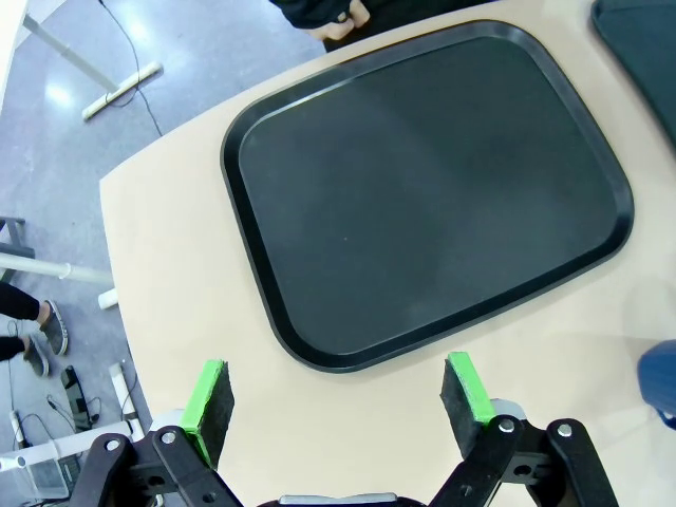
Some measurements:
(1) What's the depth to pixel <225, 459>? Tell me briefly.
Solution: 12.3 inches or so.
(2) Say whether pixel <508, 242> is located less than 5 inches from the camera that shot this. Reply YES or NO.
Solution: NO
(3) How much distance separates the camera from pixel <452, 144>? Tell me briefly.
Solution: Estimated at 12.5 inches.
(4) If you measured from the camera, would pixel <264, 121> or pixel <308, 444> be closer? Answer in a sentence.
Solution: That's pixel <308, 444>.
